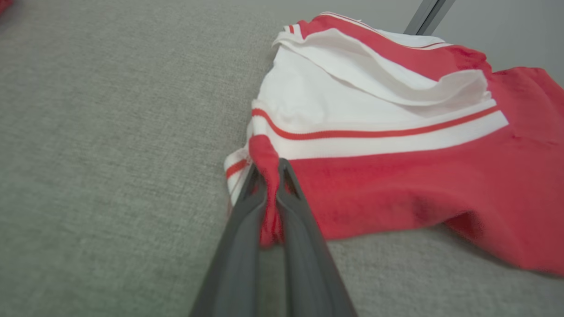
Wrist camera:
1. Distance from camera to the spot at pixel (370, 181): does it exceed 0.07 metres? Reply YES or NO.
YES
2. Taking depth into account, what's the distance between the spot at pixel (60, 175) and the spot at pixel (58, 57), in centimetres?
Approximately 9.4 centimetres.
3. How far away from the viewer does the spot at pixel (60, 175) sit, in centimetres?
The camera is 8.9 centimetres from the spot at pixel (60, 175).
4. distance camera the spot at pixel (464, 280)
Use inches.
3.8 inches or so.
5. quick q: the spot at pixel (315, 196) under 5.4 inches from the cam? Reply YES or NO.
YES
